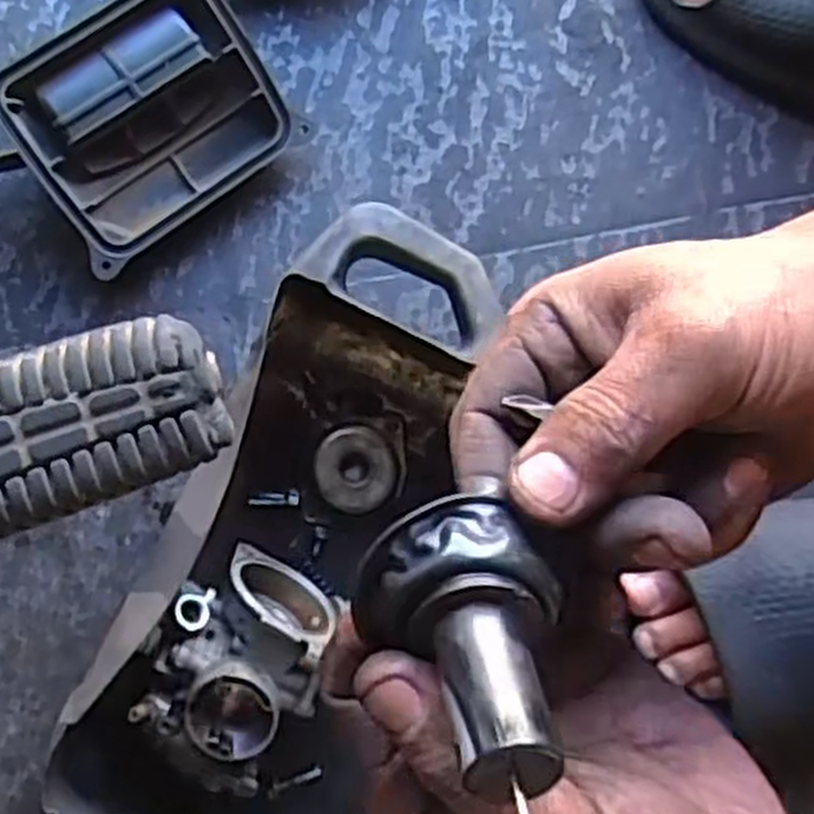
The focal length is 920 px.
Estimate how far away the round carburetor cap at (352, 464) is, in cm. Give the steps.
Edges: (358, 422), (358, 516)
Actual size ≈ 5.2 cm
Size in the image = 516 - 422 = 94 px
Distance from the camera = focal length · actual size / size in the image = 920 · 5.2 / 94 = 50.9 cm
